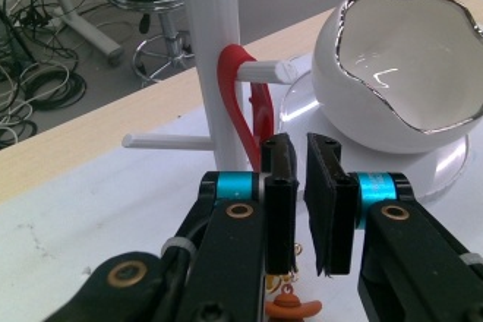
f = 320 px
the bowl - width:
12.3 centimeters
the bowl depth:
27.5 centimeters
